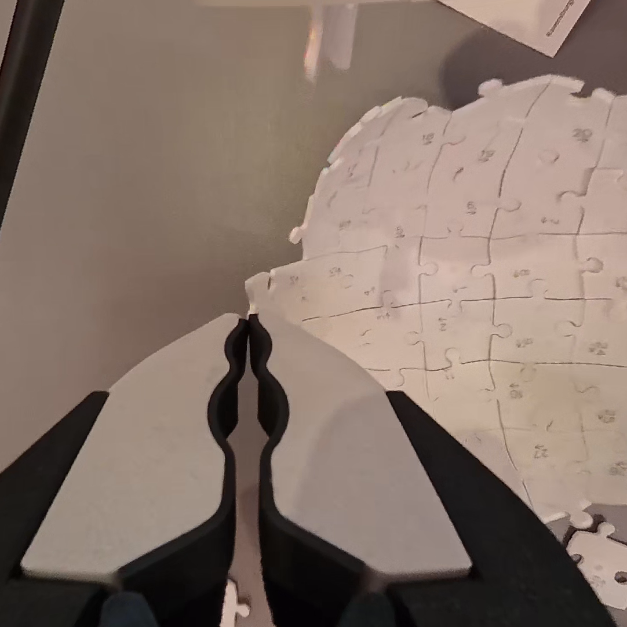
<question>For pixel (354, 371) and pixel (243, 389), which is farther from the camera?
a: pixel (243, 389)
b: pixel (354, 371)</question>
<answer>a</answer>
<question>Which of pixel (553, 86) or pixel (22, 331) is the shorter distance from the camera?
a: pixel (553, 86)
b: pixel (22, 331)</question>
<answer>a</answer>
<question>Estimate the true distance between pixel (354, 371) and pixel (119, 521).
a: 124 mm
b: 57 mm</question>
<answer>b</answer>
<question>Find the depth of pixel (119, 521).
a: 63 mm
b: 44 mm</question>
<answer>a</answer>
<question>From this vantage point, how far off is pixel (509, 195)?
a: 630 mm
b: 150 mm
c: 307 mm</question>
<answer>b</answer>
<question>how far is pixel (553, 86) from pixel (22, 331) in real life
a: 233 mm
b: 165 mm
c: 117 mm
d: 83 mm</question>
<answer>a</answer>
